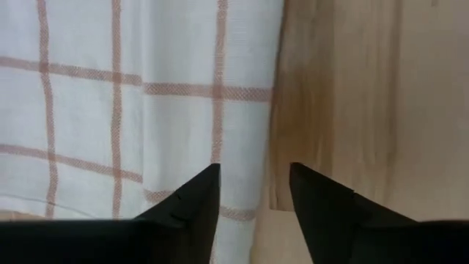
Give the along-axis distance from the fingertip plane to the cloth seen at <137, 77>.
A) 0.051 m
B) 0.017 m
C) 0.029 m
A) 0.051 m
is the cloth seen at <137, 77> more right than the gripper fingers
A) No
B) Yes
A) No
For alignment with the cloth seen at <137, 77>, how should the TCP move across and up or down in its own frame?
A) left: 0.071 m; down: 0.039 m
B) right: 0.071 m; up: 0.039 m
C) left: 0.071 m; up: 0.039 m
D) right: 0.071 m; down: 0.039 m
C) left: 0.071 m; up: 0.039 m
